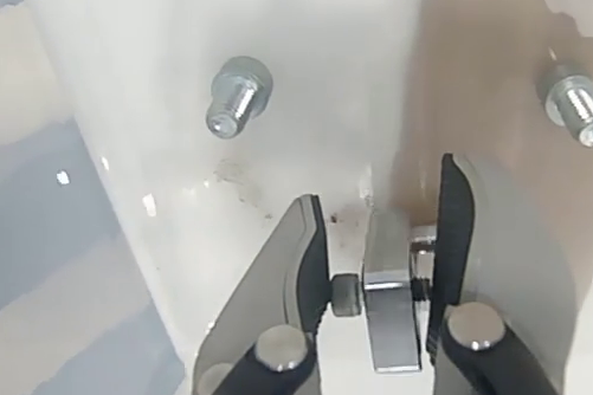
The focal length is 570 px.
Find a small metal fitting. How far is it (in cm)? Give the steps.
Location: (243, 84)
Opposite edges: (217, 136), (256, 60)
Size in pixels = sqrt((256 - 217)^2 + (136 - 60)^2) = 85 px
Real size: about 1.9 cm
Distance from the camera = focal length * real size / size in pixels = 570 * 1.9 / 85 = 12.7 cm
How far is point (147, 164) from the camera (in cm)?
14.1
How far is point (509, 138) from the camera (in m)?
0.14
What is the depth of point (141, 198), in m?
0.15
